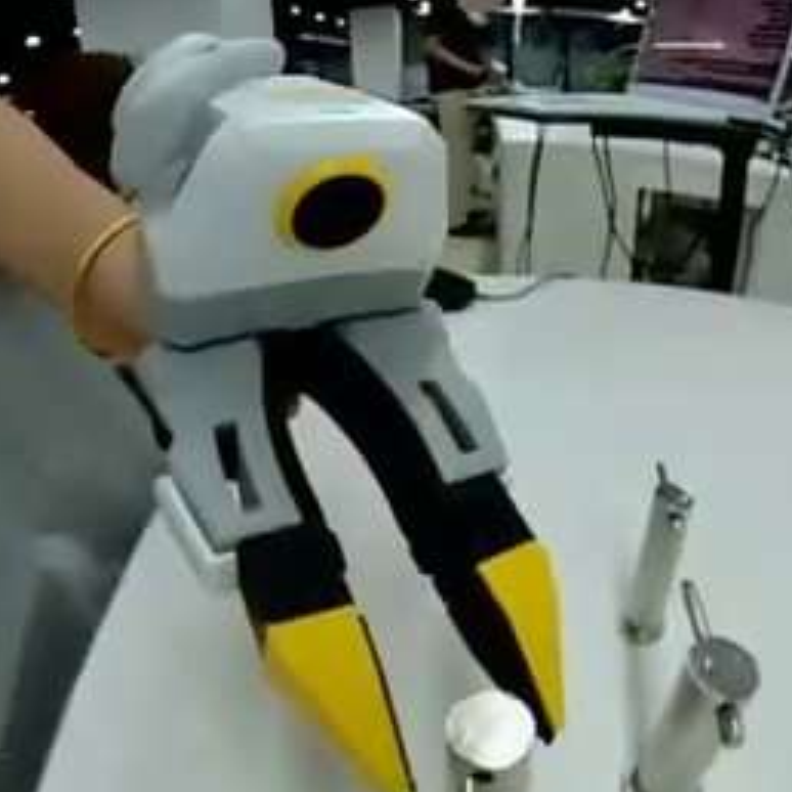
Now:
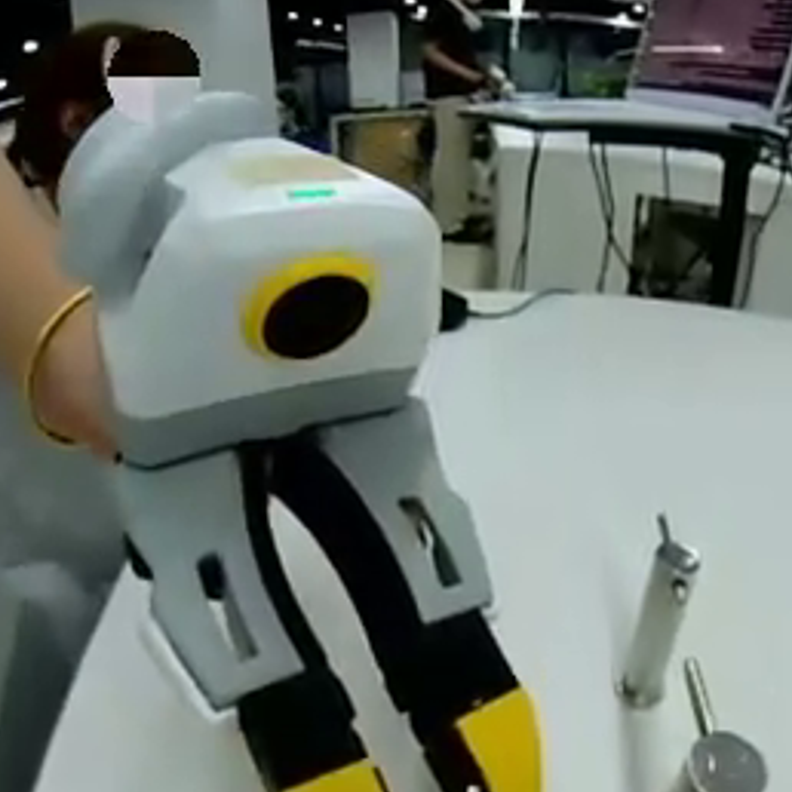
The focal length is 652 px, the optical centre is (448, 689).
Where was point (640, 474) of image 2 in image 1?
[641, 441]
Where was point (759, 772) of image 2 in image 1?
[752, 672]
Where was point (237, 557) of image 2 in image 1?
moved
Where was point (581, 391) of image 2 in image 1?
[584, 365]
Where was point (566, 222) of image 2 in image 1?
[569, 214]
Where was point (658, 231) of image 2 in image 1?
[660, 224]
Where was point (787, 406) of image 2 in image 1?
[781, 382]
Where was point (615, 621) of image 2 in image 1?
[617, 567]
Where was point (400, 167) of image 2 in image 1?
hidden
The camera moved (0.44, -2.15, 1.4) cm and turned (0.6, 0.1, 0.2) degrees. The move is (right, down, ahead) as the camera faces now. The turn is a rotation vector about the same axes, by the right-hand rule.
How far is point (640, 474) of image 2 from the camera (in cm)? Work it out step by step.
Same point in image 1: (641, 441)
Lens distortion: too large to triangulate
Depth ≈ 30.2 cm
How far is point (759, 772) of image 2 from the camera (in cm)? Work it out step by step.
Same point in image 1: (752, 672)
Lens distortion: too large to triangulate
Depth ≈ 13.1 cm
